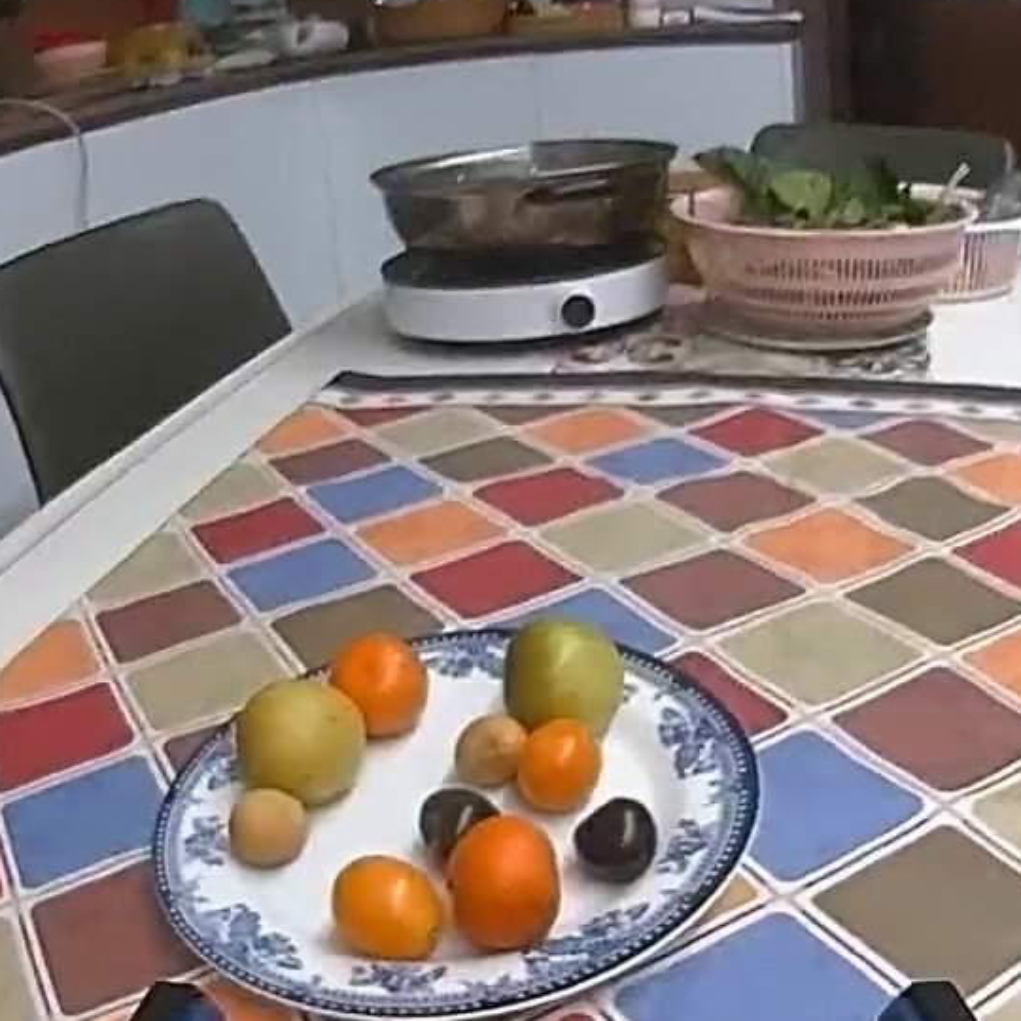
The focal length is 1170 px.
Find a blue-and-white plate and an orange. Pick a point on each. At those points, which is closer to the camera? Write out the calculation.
Blue-and-white plate: at (675, 751), depth: about 43.0 cm
Orange: at (507, 887), depth: about 34.4 cm
Compare the depths: 34.4 < 43.0
Answer: orange
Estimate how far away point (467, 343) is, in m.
0.951
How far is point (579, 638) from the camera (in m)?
0.435
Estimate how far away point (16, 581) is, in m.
0.637
